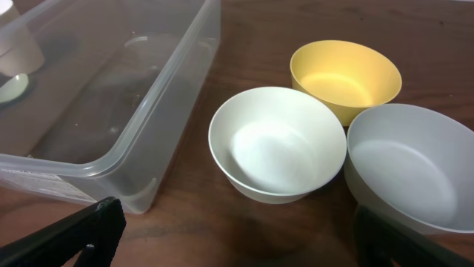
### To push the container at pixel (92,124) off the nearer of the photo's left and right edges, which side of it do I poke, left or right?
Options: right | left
right

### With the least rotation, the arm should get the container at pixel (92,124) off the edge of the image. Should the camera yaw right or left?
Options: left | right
right

